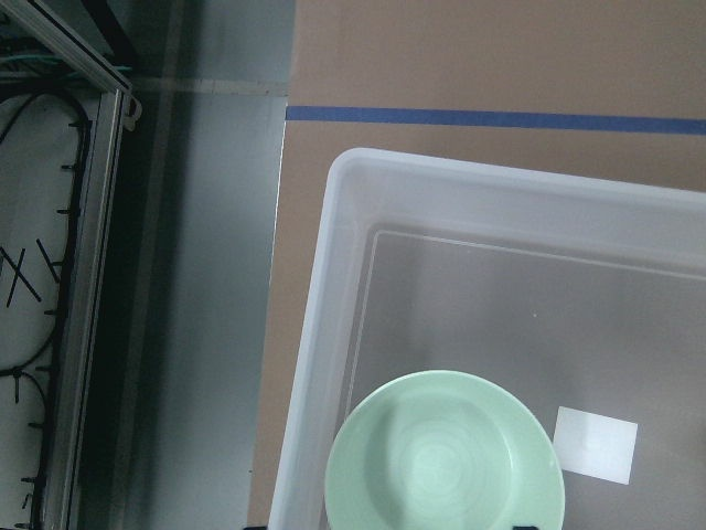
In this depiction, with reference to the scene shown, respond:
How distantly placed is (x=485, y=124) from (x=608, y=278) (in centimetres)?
13.2

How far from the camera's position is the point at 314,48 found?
38.3 centimetres

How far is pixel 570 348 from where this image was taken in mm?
327

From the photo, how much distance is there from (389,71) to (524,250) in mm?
161

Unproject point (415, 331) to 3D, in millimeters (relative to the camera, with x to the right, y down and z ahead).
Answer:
(41, 42, 341)

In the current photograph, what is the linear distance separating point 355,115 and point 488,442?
0.24 m

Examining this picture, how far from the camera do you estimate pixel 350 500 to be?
1.012 feet

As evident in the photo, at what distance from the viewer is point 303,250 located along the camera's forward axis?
0.36 m

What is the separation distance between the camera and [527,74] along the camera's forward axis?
1.184 feet

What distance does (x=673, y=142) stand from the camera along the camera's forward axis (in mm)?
342

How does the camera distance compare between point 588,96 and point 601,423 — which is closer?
point 601,423

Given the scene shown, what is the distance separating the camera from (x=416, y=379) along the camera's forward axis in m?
0.31

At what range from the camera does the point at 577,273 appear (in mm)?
335

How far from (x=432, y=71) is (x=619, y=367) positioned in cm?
23.6

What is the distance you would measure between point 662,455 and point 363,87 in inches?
12.25

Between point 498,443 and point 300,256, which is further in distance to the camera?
point 300,256

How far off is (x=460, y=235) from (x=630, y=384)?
0.14 m

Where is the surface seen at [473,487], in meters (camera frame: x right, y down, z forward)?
(0.075, 0.137, 0.320)

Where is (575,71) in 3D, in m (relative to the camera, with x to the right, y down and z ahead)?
(0.155, -0.137, 0.357)

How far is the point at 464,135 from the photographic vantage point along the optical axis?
35.9cm

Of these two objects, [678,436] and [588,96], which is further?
[588,96]
